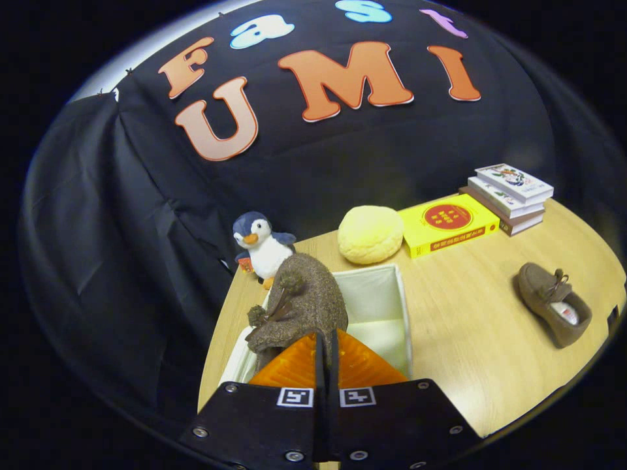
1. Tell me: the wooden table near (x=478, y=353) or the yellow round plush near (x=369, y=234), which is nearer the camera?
wooden table
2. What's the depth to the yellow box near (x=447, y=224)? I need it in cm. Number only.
47.0
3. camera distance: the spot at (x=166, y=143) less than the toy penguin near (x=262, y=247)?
No.
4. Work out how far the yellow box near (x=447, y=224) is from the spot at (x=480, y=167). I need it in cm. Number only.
42.3
